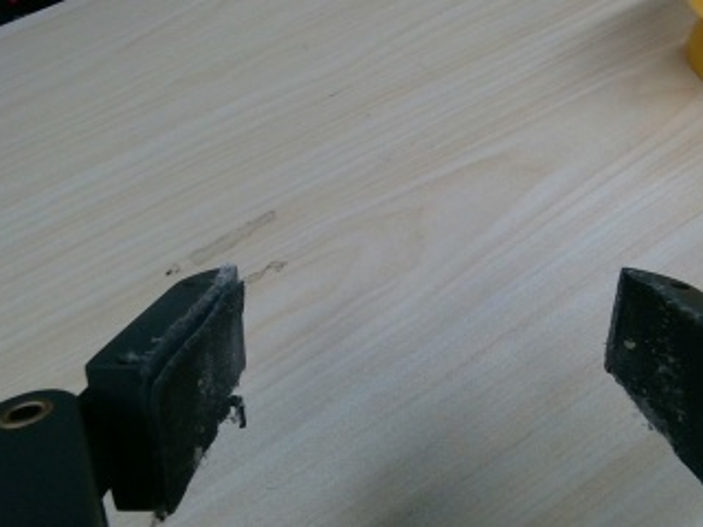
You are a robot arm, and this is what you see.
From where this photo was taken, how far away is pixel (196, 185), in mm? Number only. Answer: 233
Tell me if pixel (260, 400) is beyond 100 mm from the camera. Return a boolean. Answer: True
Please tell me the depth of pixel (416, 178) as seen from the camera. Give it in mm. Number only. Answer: 206
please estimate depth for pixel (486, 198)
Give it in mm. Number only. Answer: 193
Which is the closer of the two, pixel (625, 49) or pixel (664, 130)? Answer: pixel (664, 130)
